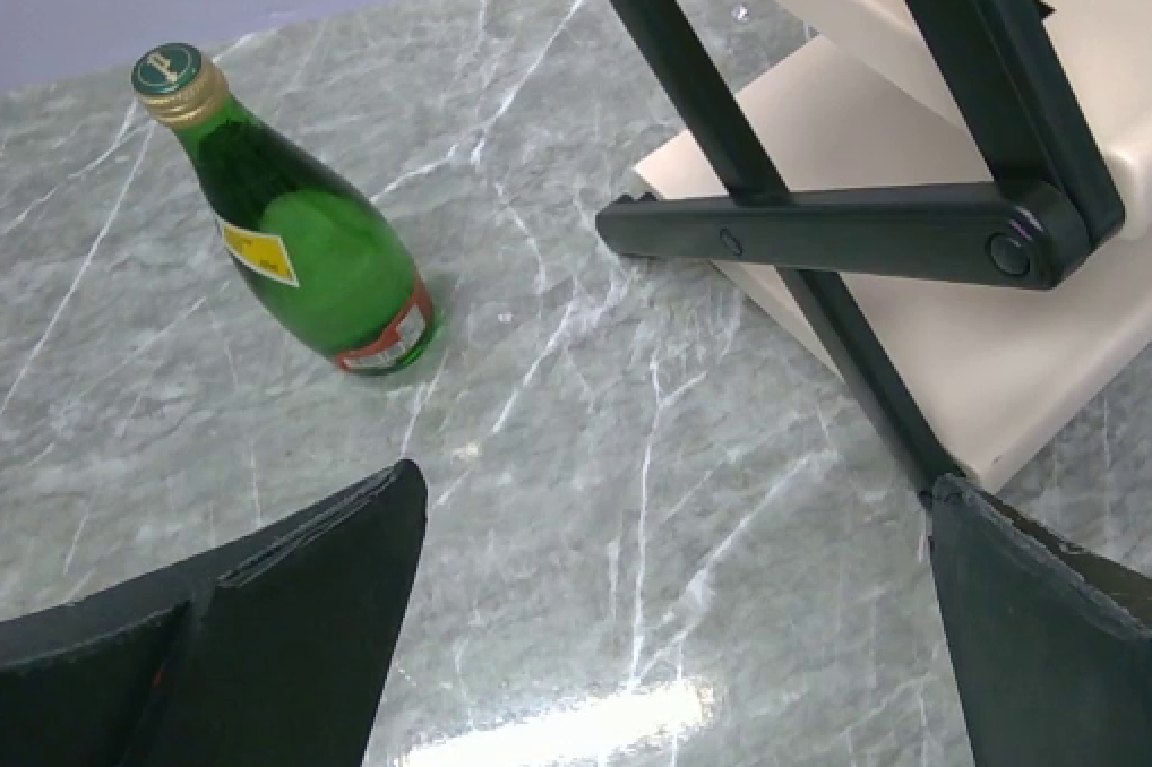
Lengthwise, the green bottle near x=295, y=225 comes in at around 18.1 cm.
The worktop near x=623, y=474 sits 42.7 cm from the camera.
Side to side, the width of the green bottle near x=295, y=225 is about 5.4 cm.
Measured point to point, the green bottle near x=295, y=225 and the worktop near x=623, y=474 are 18.1 cm apart.
